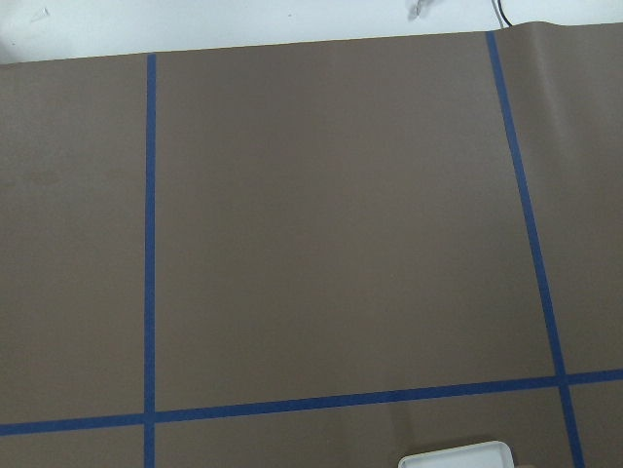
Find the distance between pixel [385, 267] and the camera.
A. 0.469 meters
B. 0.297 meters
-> A
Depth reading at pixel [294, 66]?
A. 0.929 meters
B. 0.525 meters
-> B
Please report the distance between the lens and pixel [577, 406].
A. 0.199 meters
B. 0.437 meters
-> B
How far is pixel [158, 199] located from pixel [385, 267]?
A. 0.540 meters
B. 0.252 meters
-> B
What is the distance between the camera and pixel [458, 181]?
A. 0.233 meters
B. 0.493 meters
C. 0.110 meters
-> B
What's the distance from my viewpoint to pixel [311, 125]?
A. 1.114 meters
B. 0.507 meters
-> B
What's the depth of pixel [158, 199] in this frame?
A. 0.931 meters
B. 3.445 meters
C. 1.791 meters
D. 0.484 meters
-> D
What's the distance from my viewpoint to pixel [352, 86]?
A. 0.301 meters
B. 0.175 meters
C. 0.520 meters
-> C
